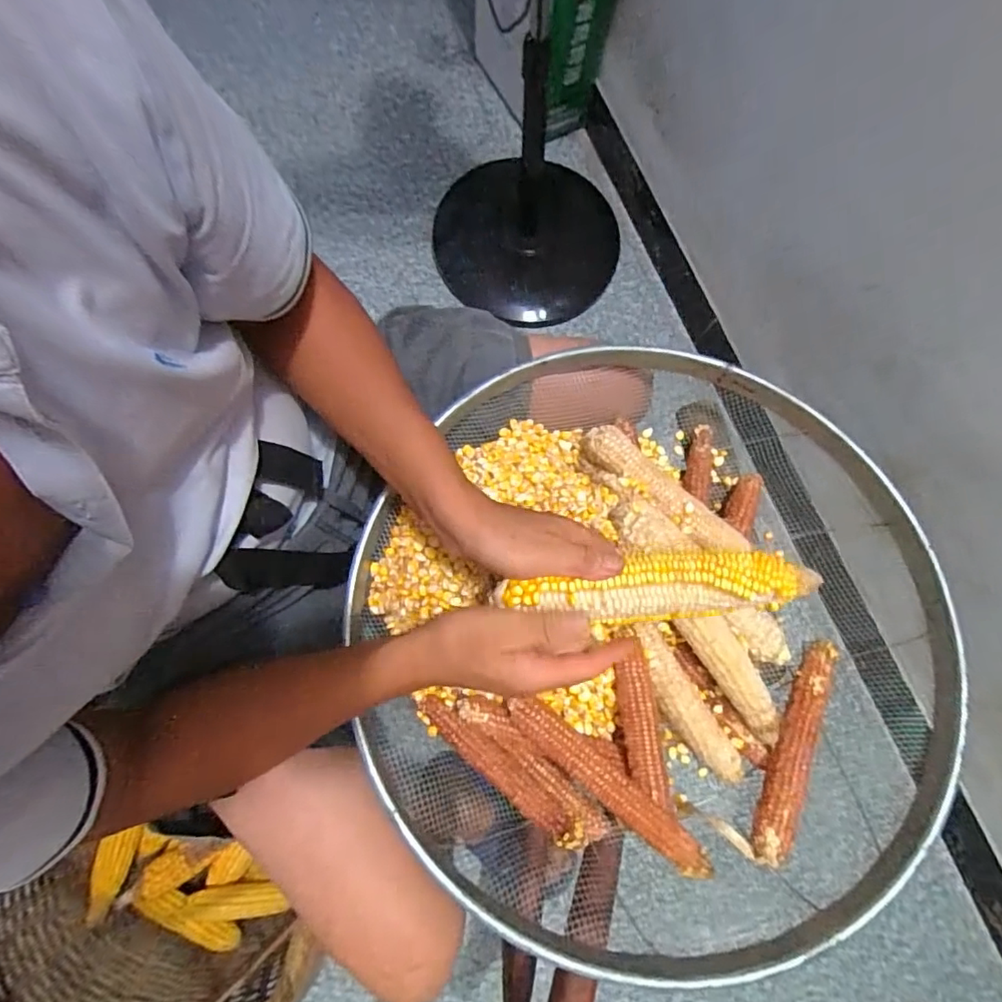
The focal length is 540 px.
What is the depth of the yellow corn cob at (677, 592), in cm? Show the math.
Opposite edges: (492, 598), (817, 574)
Physical size ≈ 24.3 cm
Size in pixels = √((817 − 492)² + (598 − 574)²) = 326 px
Depth = focal length × physical size / size in pixels = 540 × 24.3 / 326 = 40.3 cm
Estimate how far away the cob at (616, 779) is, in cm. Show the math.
Opposite edges: (510, 698), (710, 873)
Physical size ≈ 22.6 cm
Size in pixels = √((710 − 510)² + (873 − 698)²) = 266 px
Depth = focal length × physical size / size in pixels = 540 × 22.6 / 266 = 45.9 cm
